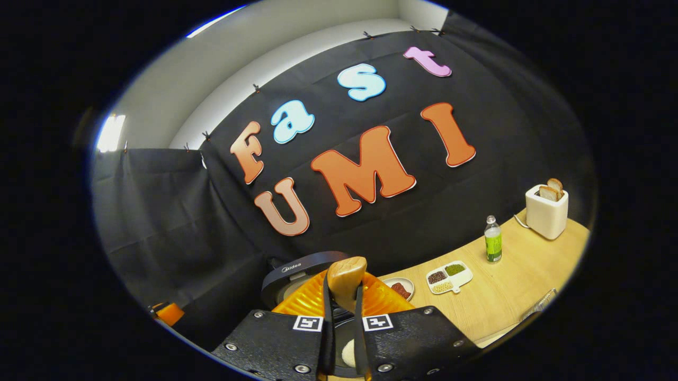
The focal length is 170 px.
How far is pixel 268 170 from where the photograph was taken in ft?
2.67

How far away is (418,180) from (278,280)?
2.052ft

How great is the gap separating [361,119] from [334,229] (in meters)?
0.57

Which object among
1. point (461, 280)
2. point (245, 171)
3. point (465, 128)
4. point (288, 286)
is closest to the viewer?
point (288, 286)

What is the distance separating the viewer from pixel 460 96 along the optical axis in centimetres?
50.3

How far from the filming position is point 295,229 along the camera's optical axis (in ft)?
2.82

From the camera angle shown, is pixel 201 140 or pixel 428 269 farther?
pixel 201 140

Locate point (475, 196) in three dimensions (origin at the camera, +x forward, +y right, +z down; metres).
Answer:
(0.573, 0.605, 0.012)

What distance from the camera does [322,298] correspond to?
9.0 centimetres

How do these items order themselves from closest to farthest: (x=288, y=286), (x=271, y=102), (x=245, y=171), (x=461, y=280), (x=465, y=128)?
(x=288, y=286), (x=461, y=280), (x=465, y=128), (x=271, y=102), (x=245, y=171)

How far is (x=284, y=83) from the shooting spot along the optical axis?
0.72 metres

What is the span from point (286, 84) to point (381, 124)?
59.1 cm

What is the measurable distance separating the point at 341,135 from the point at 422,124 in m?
0.35

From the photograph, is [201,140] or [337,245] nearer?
[337,245]

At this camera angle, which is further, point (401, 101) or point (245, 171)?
point (245, 171)

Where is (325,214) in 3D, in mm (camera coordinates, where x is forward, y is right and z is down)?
(772, -65, 107)

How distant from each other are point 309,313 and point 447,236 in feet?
2.54

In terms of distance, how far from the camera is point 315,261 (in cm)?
25.0

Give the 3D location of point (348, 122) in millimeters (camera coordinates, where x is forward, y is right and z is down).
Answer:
(669, 37, -349)

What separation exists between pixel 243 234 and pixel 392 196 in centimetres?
91.2

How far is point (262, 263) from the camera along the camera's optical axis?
2.968ft

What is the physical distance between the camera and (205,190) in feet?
2.76

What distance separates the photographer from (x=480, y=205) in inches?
22.49
